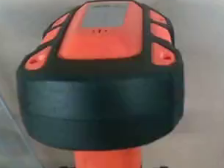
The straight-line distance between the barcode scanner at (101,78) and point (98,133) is 0.017 meters.
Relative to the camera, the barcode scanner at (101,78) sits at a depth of 0.081 meters.
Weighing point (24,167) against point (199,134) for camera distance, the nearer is point (199,134).
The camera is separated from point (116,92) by 0.082 meters.
